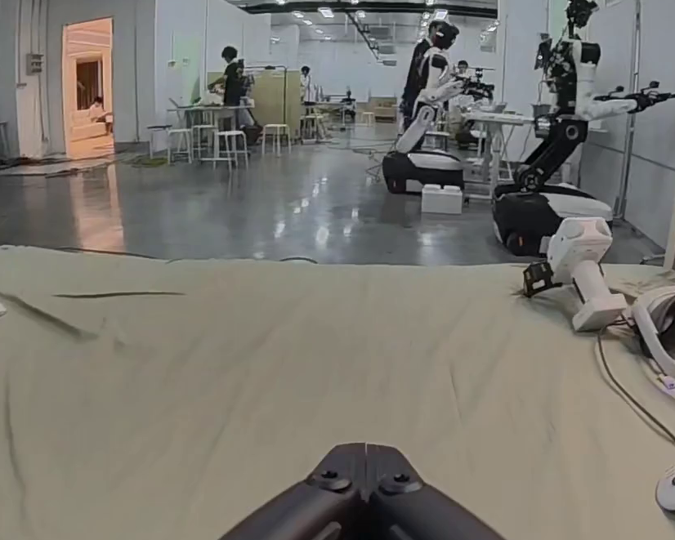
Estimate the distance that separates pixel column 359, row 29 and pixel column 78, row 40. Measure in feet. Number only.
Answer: 15.0
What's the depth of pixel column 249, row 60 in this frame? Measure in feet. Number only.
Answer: 21.9
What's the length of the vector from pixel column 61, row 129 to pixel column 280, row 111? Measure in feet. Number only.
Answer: 11.9
